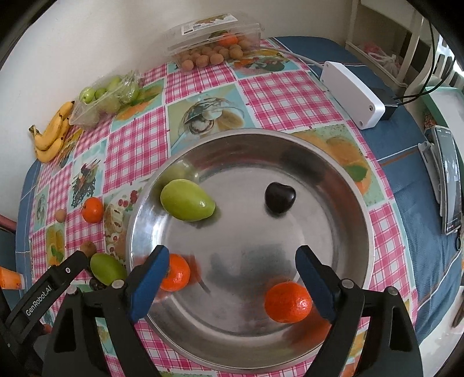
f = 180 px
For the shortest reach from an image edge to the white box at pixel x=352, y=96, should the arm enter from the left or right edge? Right.
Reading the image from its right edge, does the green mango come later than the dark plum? Yes.
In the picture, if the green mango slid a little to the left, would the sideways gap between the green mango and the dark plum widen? Yes.
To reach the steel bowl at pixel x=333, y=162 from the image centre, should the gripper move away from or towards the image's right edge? Towards.
